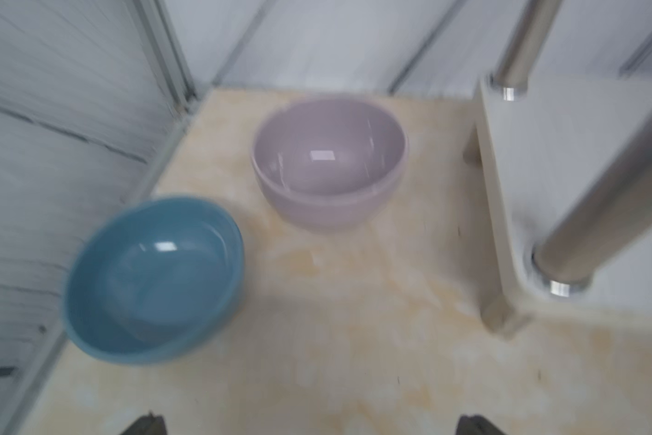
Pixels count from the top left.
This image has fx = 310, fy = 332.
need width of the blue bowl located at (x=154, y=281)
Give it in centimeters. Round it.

12

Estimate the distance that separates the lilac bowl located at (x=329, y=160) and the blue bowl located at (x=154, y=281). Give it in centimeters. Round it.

17

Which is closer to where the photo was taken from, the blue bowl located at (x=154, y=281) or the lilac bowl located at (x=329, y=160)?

blue bowl

